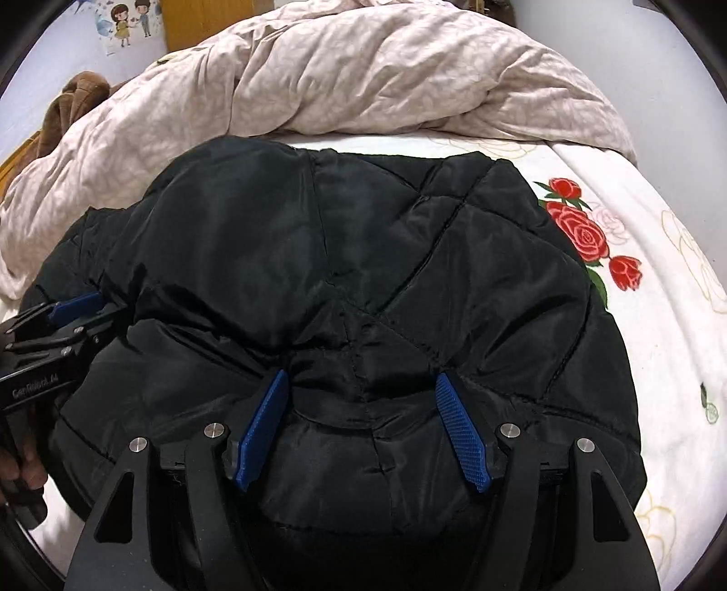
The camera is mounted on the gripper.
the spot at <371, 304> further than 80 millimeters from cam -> Yep
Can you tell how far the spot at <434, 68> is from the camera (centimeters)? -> 28.5 centimeters
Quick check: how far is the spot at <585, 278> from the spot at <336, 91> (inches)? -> 15.7 inches
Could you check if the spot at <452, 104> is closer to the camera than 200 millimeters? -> Nope
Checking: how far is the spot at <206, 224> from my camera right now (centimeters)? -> 11.3 centimeters
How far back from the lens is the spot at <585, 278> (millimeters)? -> 107 millimeters
